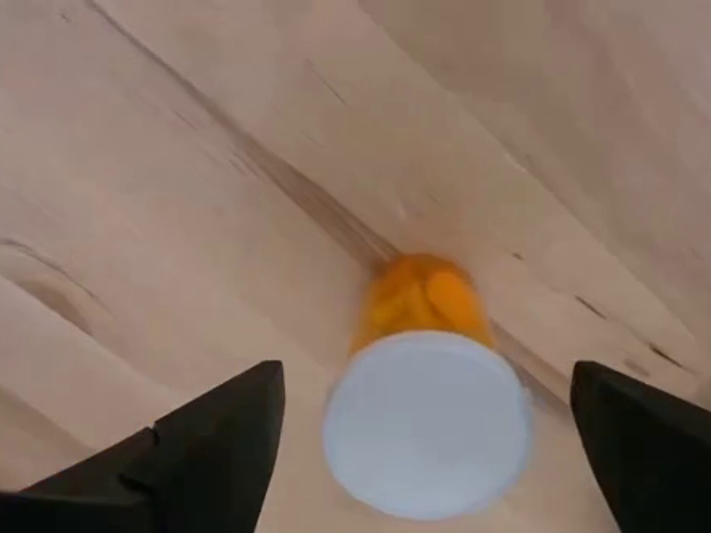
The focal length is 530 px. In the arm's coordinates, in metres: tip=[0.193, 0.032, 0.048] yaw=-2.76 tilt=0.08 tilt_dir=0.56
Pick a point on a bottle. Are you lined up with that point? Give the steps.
Bottle: at (426, 412)
Where the gripper would land: (434, 379)
Gap right in the picture ≈ -0.001 m
Gap up in the picture ≈ -0.008 m
Picture right, in the arm's axes = (cos(yaw), sin(yaw)) = (cos(-2.76), sin(-2.76)) = (-0.928, -0.372)
Picture up, in the arm's axes = (-sin(yaw), cos(yaw)) = (0.372, -0.928)
Move = gap right · picture right + gap up · picture up = -0.001 · (-0.928, -0.372) + (-0.008) · (0.372, -0.928) = (-0.002, 0.008) m
Target = tip + move = (0.193, 0.032) + (-0.002, 0.008) = (0.191, 0.040) m
Length of the move = √((-0.002)² + 0.008²) = 0.008 m
Lined up (within 0.02 m)? 0.008 < 0.02, so yes
